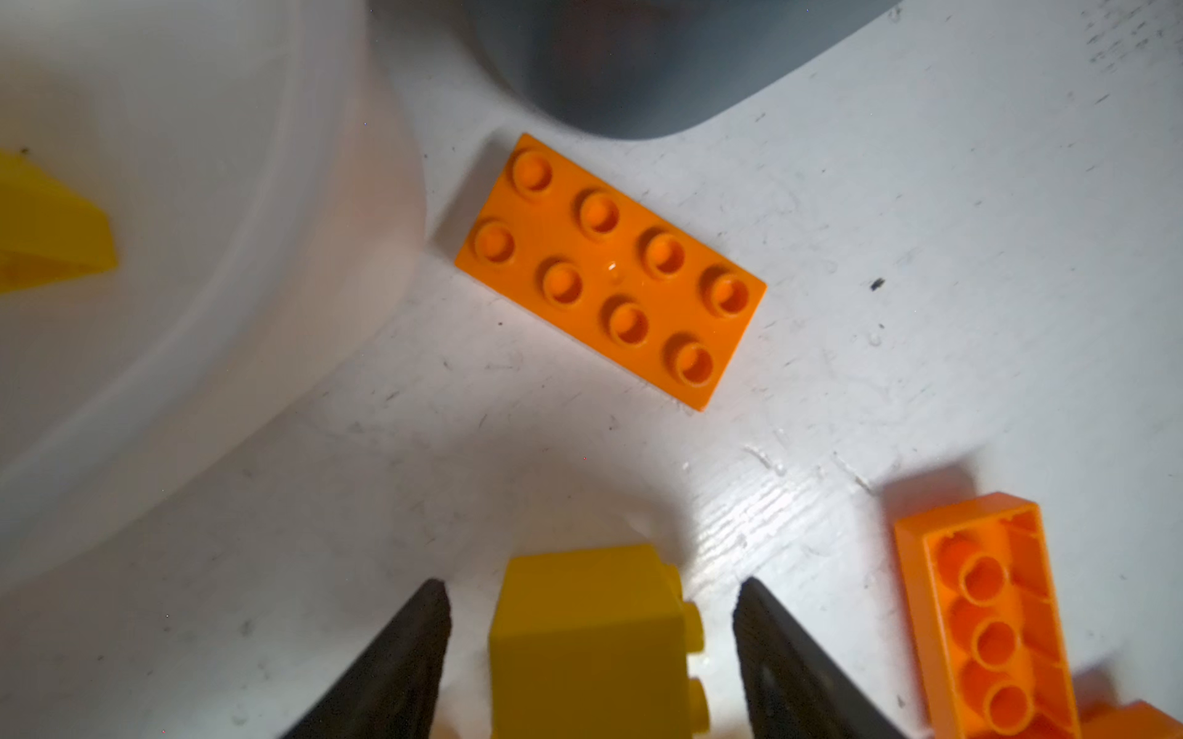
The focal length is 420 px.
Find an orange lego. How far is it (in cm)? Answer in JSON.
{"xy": [612, 268], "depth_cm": 9.2}
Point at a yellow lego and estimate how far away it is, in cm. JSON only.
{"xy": [589, 639], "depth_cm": 8.0}
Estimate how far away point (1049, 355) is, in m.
0.118
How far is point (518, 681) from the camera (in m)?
0.079
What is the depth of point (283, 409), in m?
0.105
